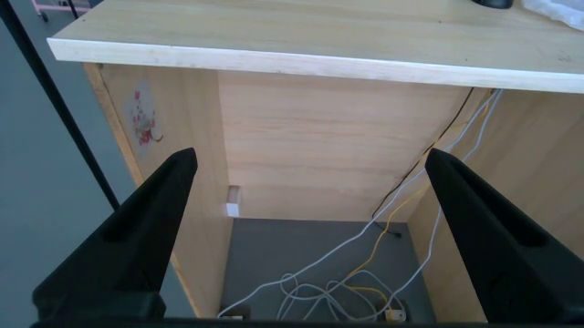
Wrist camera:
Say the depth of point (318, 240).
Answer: 1203 mm.
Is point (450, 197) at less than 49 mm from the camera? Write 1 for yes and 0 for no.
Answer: 0
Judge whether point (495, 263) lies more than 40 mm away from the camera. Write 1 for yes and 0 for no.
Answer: 1
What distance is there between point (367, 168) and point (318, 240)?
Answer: 357 mm.
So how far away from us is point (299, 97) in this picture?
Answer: 846 mm.
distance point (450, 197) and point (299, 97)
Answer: 762 mm.
